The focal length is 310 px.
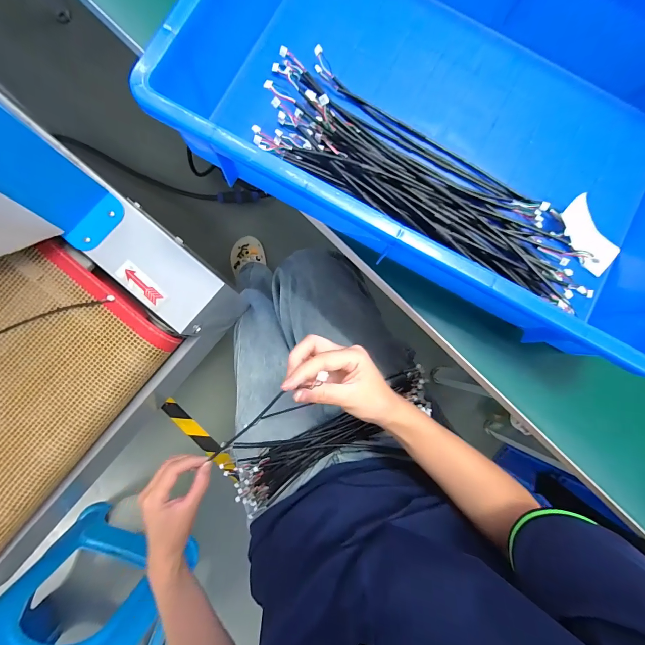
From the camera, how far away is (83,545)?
790 millimetres

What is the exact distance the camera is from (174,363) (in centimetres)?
46.2

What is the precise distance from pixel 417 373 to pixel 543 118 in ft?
1.04

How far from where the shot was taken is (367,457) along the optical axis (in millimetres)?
448

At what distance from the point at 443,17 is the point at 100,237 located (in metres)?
0.45

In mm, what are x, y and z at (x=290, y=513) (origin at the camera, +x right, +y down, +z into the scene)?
(-41, 244, 399)

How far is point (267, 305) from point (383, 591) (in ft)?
1.40

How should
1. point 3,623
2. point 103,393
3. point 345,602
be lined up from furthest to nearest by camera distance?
point 3,623
point 103,393
point 345,602

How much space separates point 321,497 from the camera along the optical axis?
391 millimetres

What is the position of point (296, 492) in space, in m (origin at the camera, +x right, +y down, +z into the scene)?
(-0.037, 0.236, 0.437)

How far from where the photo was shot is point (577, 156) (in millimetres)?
313

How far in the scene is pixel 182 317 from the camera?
39.5 centimetres

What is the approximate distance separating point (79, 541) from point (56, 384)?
664 mm

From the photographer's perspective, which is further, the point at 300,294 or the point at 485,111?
the point at 300,294

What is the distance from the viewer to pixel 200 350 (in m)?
0.52

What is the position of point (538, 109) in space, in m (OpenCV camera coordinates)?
(0.217, -0.214, 0.316)

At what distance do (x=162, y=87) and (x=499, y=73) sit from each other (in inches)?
12.50

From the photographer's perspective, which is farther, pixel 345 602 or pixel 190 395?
pixel 190 395

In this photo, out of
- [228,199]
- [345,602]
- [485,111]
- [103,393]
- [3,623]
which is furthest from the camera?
[228,199]

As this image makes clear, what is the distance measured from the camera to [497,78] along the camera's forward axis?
0.32 metres

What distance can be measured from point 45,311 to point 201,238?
61.8 cm

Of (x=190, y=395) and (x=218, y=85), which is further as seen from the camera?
(x=190, y=395)

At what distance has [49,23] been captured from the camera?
1.04m
